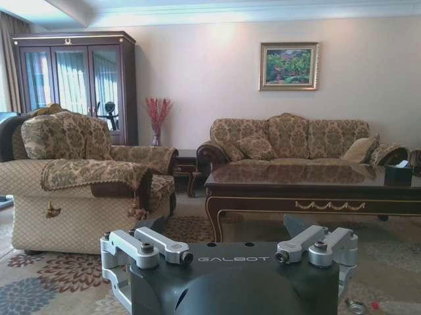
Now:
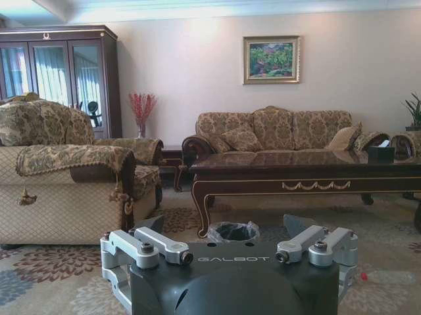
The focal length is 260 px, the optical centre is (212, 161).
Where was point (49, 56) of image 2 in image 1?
[70, 60]
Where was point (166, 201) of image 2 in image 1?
[179, 208]
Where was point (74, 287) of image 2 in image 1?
[93, 299]
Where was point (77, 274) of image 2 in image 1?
[96, 286]
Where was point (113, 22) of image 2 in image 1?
[132, 27]
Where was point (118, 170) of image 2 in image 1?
[135, 187]
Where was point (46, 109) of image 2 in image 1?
[68, 122]
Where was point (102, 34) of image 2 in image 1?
[121, 40]
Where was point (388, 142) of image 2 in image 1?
[406, 161]
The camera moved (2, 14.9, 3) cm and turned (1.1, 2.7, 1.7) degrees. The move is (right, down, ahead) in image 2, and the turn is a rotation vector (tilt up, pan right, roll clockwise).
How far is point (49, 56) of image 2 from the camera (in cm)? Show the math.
Same point in image 1: (70, 60)
Lens distortion: small
With the camera's turn undone = (70, 60) rotated by (-1.1, -2.7, -1.7) degrees = (52, 68)
Parallax in y = 68 - 56 = 12 px
Pixels from centre = 68 - 161 = -93 px
Depth = (focal length * move down - pixels from centre * move ahead) / parallax = (260 * 14.9 - (-93) * 3) / 12 = (3874 - (-279)) / 12 = 4153 / 12 = 346.1 cm
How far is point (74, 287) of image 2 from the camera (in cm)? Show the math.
Same point in image 1: (93, 299)
Lens distortion: small
With the camera's turn undone = (93, 299) rotated by (-1.1, -2.7, -1.7) degrees = (81, 313)
Parallax in y = 313 - 287 = 26 px
Pixels from centre = 313 - 161 = 152 px
Depth = (focal length * move down - pixels from centre * move ahead) / parallax = (260 * 14.9 - 152 * 3) / 26 = (3874 - 456) / 26 = 3418 / 26 = 131.5 cm
